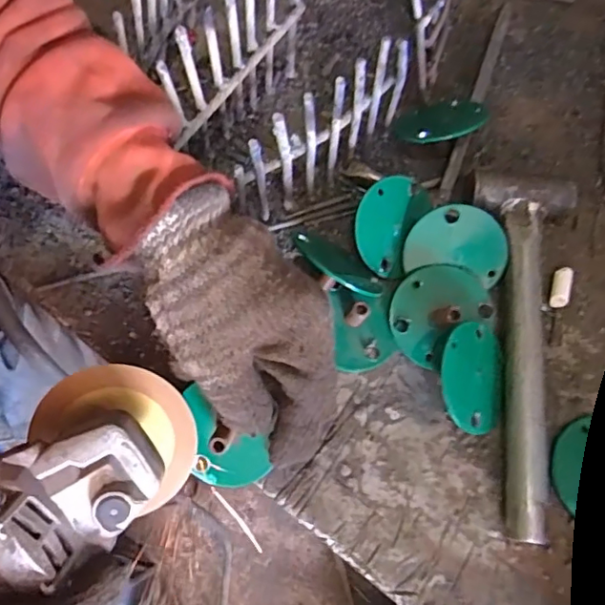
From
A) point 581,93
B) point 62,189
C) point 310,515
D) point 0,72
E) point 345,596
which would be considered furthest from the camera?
point 345,596

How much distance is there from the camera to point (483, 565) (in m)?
0.326

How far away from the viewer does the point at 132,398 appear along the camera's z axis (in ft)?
1.087

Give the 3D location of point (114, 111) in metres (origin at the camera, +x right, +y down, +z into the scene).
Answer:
(-0.091, -0.093, 0.272)

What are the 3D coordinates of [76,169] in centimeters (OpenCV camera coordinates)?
(-11.3, -6.6, 28.0)

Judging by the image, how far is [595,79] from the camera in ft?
1.476

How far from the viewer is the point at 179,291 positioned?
281 mm

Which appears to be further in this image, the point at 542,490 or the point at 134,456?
the point at 542,490

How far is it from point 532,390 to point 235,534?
88.7 centimetres

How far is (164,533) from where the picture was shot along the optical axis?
108.9 cm

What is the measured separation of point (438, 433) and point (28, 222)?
0.310m

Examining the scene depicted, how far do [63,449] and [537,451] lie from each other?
0.260m

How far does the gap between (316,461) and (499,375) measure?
13.0 centimetres

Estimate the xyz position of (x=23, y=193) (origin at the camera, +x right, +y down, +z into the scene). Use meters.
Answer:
(-0.195, -0.076, 0.392)

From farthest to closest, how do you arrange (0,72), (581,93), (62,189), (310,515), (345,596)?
(345,596) → (581,93) → (310,515) → (62,189) → (0,72)

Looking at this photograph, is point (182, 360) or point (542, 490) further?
point (542, 490)

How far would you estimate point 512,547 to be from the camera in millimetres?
329

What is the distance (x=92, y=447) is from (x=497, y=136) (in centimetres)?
36.0

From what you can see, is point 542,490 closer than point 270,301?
No

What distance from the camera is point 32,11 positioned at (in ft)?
0.868

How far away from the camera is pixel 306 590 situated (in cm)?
106.2

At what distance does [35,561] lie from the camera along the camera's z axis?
9.80 inches

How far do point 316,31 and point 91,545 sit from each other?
405 mm
